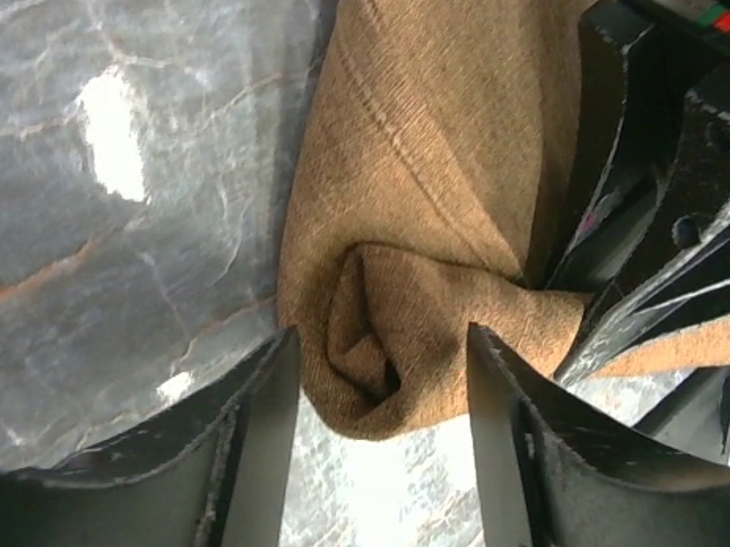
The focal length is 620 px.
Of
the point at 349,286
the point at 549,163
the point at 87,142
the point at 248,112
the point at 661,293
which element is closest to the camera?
the point at 87,142

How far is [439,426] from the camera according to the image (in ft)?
0.722

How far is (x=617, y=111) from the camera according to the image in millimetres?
173

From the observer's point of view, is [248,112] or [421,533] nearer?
[248,112]

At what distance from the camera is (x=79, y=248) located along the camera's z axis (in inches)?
4.91

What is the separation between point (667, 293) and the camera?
0.190 metres

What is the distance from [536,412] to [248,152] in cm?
8.8

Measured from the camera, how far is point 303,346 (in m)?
0.162

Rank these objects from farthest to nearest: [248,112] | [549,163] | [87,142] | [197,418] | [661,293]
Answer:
[549,163] → [661,293] → [248,112] → [87,142] → [197,418]

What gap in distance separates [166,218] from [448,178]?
2.89 inches

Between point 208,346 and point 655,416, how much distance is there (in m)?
0.306

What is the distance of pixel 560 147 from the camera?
8.56 inches

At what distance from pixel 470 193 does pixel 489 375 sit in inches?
2.92

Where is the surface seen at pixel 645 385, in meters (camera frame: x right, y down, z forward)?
(0.156, 0.062, 0.338)

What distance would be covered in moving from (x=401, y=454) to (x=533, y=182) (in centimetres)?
10.5

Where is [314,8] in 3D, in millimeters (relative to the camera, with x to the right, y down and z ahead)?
(-12, -62, 144)

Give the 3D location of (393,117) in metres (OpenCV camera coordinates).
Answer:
(0.007, -0.037, 0.147)

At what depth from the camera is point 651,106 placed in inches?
6.86

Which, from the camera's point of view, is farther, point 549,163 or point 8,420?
point 549,163

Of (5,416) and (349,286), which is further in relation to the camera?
(349,286)

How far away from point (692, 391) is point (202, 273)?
14.01 inches

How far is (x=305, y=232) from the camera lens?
15.2 centimetres

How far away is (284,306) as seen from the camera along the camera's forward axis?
157 millimetres
